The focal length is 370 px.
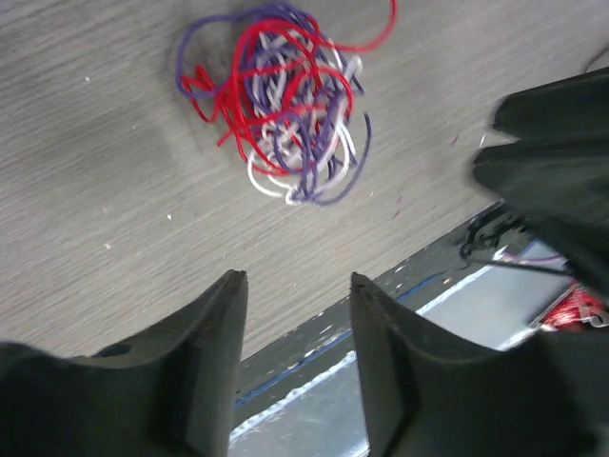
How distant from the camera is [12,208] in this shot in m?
0.162

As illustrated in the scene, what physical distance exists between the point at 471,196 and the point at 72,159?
0.320m

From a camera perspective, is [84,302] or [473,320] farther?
[473,320]

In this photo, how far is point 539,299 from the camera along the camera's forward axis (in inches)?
27.42

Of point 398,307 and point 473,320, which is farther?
point 473,320

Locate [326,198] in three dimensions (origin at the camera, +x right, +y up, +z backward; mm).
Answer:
(15, 22, -255)

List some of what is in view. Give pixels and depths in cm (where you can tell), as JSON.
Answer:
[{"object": "cables", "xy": [285, 105]}, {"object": "bench", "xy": [85, 190], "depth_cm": 17.2}]

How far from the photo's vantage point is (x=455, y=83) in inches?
9.82

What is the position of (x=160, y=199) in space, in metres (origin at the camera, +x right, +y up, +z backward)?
(-0.075, 0.016, -0.194)

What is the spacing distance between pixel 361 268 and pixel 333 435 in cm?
36.5

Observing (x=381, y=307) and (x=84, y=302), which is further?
(x=84, y=302)

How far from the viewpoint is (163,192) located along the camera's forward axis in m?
0.193

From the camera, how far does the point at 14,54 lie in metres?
0.132

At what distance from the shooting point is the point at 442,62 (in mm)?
233

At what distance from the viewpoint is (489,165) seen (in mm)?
117

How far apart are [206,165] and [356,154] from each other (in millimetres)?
99

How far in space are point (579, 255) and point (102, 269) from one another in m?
0.217

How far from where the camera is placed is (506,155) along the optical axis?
0.117 metres
